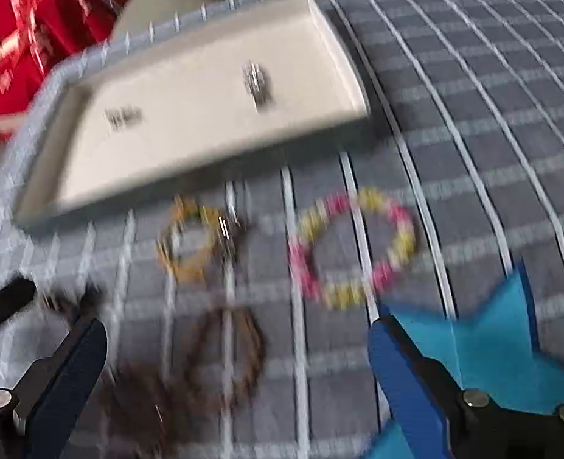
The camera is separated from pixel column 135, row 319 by 8.5 inches.
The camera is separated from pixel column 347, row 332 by 7.2 inches.
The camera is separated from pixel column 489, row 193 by 7.8 inches.
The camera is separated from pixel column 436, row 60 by 10.5 inches.
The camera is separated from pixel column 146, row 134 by 11.9 inches.
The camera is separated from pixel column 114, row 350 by 8.2 inches.
